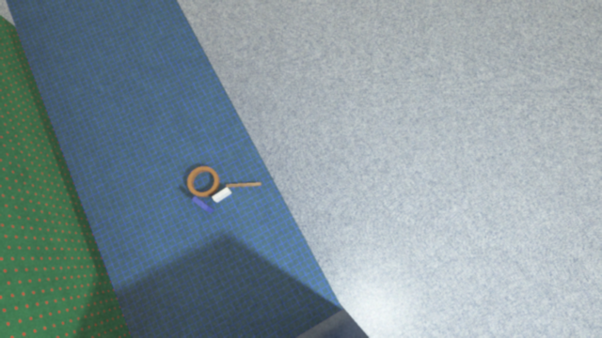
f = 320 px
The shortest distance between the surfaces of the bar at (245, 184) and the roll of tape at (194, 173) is 2.5 centimetres.
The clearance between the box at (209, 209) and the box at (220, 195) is 2.4 centimetres.
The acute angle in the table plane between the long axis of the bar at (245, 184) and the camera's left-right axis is 3 degrees.
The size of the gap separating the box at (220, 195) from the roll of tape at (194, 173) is 1.8 centimetres.
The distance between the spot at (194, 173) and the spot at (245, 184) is 17.1 centimetres.
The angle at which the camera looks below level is 75 degrees.
